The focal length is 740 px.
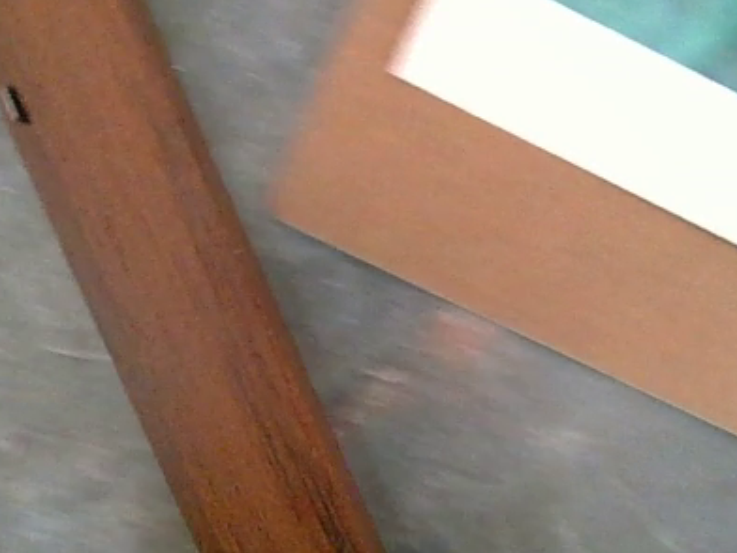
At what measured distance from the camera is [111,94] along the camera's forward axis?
85 mm

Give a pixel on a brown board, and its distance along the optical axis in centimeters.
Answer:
(585,292), 9.4 centimeters

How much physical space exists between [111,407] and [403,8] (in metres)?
0.062

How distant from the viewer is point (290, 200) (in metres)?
0.094

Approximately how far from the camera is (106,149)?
0.085 meters

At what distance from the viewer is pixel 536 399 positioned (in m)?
0.095

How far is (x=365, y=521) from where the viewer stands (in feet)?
0.285

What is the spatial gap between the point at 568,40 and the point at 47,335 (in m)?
0.075

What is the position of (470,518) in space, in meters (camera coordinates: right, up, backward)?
(0.013, -0.032, -0.095)

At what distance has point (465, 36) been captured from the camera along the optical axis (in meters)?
0.094

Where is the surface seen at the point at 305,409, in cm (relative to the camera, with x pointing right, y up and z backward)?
(-0.7, -1.5, -8.4)

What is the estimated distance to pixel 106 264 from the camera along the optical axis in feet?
0.279

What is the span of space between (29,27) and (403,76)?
4.4 centimetres

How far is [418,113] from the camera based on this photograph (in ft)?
0.310

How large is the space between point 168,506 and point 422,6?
71 mm
